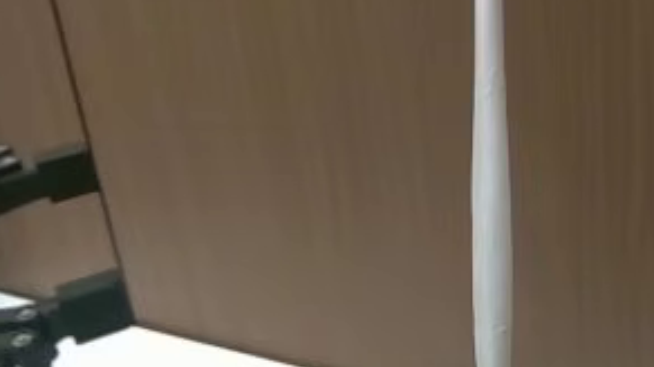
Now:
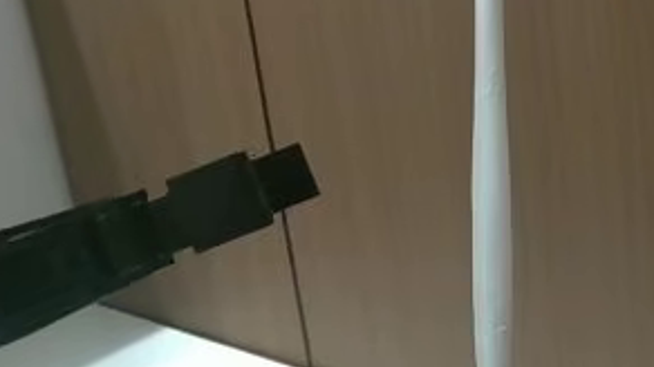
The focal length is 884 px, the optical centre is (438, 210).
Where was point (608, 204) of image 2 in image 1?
[409, 140]
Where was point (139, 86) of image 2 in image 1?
out of view
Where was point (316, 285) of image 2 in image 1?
[135, 238]
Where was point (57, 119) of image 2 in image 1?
out of view
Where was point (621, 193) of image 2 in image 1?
[421, 129]
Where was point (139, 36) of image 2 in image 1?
out of view
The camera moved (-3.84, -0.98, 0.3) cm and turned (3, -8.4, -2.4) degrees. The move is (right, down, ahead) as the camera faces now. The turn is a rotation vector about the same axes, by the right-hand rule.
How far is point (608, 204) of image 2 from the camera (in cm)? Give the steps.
In image 1: (409, 140)
Lens distortion: small
With the camera's turn undone = (409, 140) rotated by (-3, 8.4, 2.4) degrees = (541, 188)
Shift in x = 541 - 608 = -67 px
Pixels from centre = 541 - 438 = 103 px
Depth = (focal length * move right - pixels from centre * move ahead) / shift = (884 * (-3.84) - 103 * 0.3) / (-67) = (-3394.56 - 30.9) / (-67) = -3425.46 / (-67) = 51.1 cm
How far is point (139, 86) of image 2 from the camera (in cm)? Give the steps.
In image 1: out of view, so can't triangulate
Depth by eye ≈ 80.3 cm
